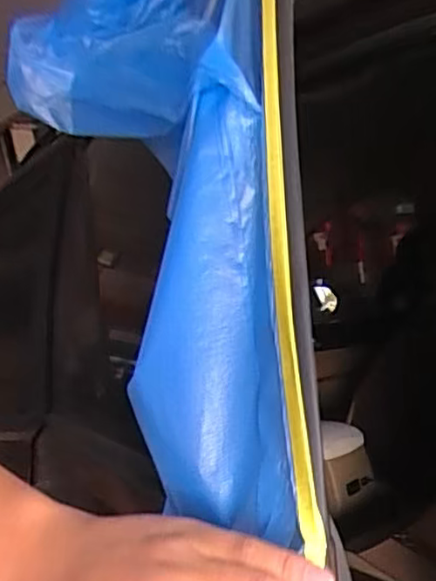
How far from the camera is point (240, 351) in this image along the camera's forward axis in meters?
0.381

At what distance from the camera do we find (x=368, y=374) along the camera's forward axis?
2.219 meters

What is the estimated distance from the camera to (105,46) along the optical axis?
53.2 centimetres

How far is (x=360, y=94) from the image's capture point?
0.949 m

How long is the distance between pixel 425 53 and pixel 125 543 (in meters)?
0.716

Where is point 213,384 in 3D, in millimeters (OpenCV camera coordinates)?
(-2, 57, 384)

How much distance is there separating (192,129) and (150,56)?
105mm

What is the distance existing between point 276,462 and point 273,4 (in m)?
0.272

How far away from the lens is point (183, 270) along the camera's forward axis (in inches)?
15.69

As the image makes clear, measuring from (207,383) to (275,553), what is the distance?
12.8 cm

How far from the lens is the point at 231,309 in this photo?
38.6cm

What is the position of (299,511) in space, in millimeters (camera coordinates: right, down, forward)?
(40, 111, 309)

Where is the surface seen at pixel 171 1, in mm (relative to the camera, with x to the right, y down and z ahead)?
(-27, -198, 541)

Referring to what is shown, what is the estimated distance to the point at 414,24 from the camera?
788 mm

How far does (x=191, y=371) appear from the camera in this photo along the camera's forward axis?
38.9 cm

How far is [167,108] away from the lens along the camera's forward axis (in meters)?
0.446
